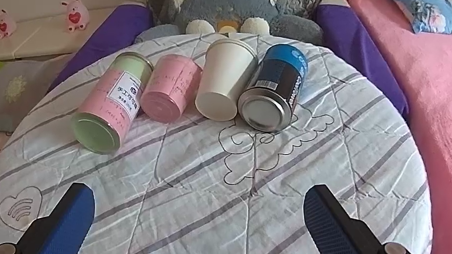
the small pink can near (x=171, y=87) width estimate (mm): 59
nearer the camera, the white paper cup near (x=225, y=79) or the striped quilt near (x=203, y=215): striped quilt
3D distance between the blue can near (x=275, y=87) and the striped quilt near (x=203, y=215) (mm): 154
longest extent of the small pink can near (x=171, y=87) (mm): 90
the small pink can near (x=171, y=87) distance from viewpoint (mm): 368
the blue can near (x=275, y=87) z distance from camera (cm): 32.8
